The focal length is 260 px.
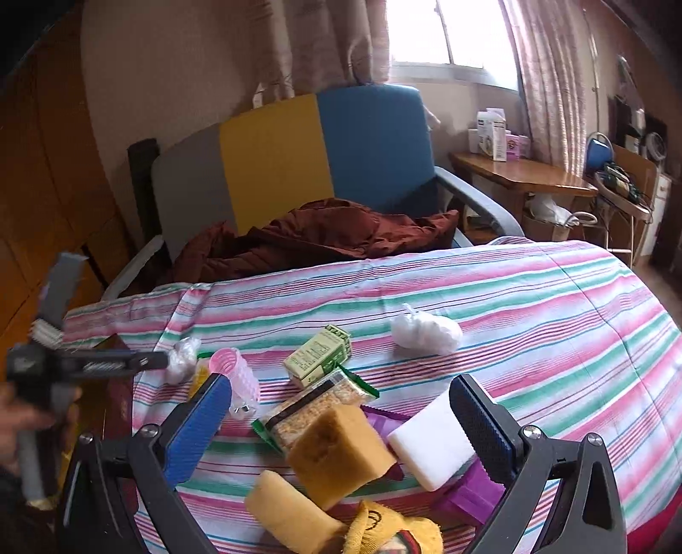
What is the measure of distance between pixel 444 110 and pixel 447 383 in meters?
1.232

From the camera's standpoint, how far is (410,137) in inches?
30.05

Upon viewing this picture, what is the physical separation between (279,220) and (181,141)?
72.4 centimetres

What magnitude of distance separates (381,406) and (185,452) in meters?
0.200

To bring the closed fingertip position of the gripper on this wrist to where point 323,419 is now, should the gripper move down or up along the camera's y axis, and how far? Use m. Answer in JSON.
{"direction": "down", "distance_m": 0.048}

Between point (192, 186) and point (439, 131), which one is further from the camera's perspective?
point (439, 131)

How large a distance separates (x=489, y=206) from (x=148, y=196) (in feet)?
4.347

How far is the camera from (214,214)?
0.886 meters

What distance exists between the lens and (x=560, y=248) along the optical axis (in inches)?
14.68

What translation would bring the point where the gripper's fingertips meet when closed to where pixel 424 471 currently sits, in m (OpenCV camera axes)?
(0.059, 0.085, 0.020)

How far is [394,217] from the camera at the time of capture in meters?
0.610

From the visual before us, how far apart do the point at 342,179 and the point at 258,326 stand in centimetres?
66.7

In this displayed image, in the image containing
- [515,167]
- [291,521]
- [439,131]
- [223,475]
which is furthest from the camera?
[439,131]

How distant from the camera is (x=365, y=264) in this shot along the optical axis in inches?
16.52

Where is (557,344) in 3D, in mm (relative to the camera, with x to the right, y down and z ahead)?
(264, 56, 233)

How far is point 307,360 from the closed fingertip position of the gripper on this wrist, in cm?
13.1

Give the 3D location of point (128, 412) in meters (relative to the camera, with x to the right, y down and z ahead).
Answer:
(-0.275, 0.148, 0.234)

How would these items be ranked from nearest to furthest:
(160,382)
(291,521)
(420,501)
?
(291,521), (420,501), (160,382)

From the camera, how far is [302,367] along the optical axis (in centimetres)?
24.7

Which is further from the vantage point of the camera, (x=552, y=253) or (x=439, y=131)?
(x=439, y=131)

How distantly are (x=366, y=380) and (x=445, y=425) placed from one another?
10.4cm

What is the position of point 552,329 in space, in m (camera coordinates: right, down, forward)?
(0.269, 0.039, 0.249)

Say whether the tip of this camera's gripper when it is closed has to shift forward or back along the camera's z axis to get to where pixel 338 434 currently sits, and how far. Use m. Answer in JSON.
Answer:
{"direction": "forward", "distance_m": 0.028}

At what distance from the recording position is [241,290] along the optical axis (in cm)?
41.9

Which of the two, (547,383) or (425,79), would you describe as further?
(425,79)

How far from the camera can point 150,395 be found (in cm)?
27.6

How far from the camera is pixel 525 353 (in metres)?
0.237
